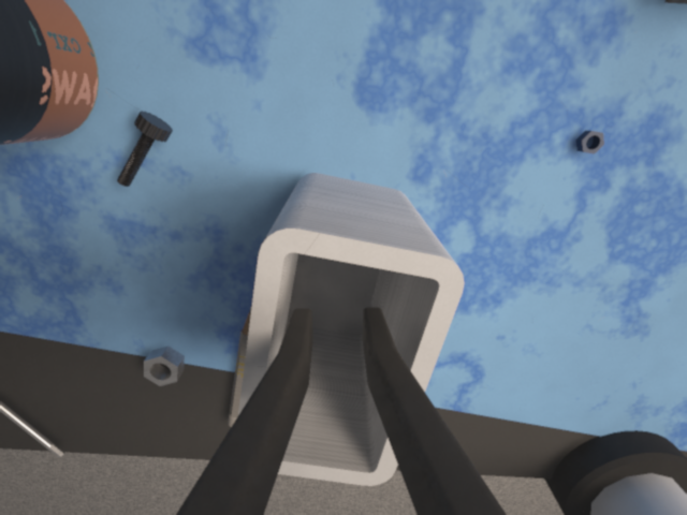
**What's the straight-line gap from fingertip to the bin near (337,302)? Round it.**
8 cm

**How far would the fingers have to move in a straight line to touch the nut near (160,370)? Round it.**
15 cm

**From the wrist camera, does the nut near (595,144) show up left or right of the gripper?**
Right

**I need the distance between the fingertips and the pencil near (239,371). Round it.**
12 cm

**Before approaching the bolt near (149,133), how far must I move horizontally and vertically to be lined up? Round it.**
8 cm left, then 6 cm up

